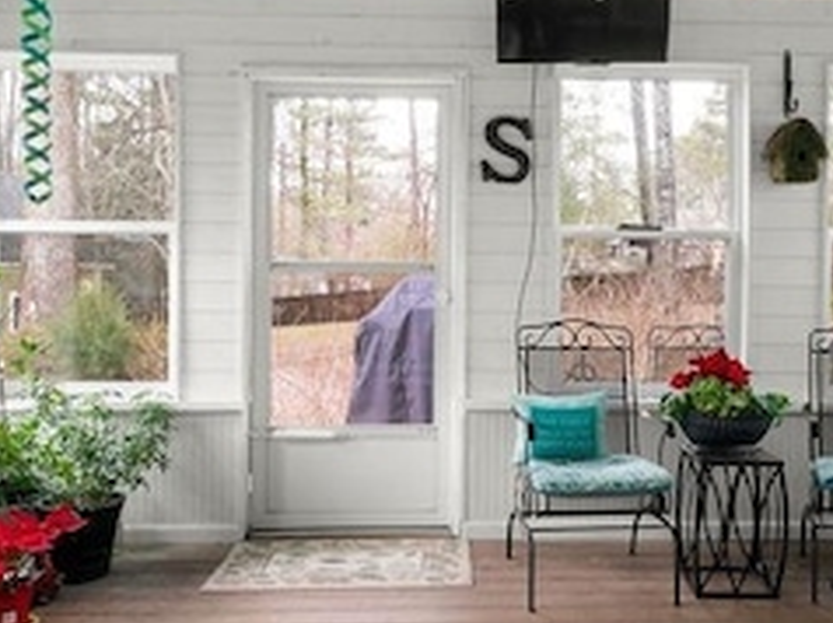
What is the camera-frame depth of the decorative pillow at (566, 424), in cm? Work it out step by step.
Edges: (517, 412), (605, 412)
Real size parallel to the image plane ≈ 34.4 cm
Apparent size = 605 − 517 = 88 px
Focal length ≈ 980 px
Depth = focal length × real size ÷ apparent size = 980 × 34.4 ÷ 88 = 383.1 cm
